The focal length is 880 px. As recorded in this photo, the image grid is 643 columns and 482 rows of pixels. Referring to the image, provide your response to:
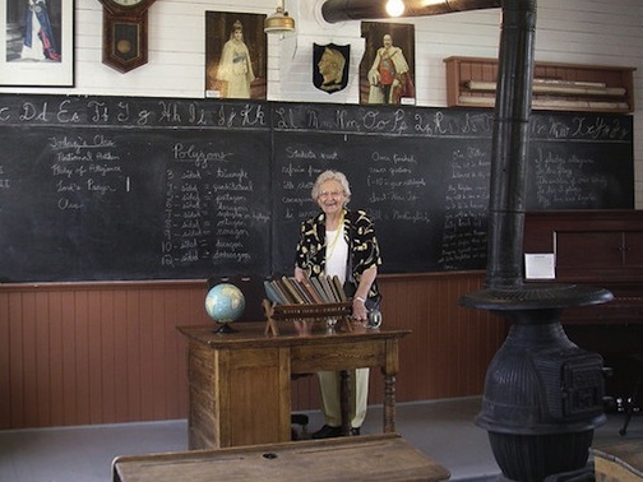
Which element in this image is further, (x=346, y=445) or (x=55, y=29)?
(x=55, y=29)

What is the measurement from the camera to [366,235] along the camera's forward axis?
5546 mm

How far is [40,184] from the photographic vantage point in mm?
6133

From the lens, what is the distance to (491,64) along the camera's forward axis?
24.0 ft

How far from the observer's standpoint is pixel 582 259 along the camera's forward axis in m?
6.83

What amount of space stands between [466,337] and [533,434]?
2.51 metres

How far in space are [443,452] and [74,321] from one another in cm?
270

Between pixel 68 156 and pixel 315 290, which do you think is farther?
pixel 68 156

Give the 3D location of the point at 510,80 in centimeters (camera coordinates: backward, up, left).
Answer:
(-508, 92, -108)

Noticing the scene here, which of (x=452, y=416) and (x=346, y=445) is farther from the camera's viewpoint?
(x=452, y=416)

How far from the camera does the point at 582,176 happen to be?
7642mm

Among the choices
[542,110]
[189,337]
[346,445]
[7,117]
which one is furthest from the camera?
[542,110]

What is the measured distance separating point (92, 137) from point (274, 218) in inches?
57.9

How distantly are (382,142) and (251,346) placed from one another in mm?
2853

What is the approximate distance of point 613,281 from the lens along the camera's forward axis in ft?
22.1

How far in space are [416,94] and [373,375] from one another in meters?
2.26

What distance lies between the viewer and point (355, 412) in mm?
5618

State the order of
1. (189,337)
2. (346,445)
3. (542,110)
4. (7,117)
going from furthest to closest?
(542,110) → (7,117) → (189,337) → (346,445)

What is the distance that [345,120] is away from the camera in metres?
6.89

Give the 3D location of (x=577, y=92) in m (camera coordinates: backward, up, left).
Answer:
(-7.53, 1.26, -2.16)

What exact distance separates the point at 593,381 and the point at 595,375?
0.04m

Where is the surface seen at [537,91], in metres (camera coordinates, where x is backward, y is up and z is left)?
(-7.41, 1.25, -1.80)

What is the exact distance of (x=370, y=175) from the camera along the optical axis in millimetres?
6979
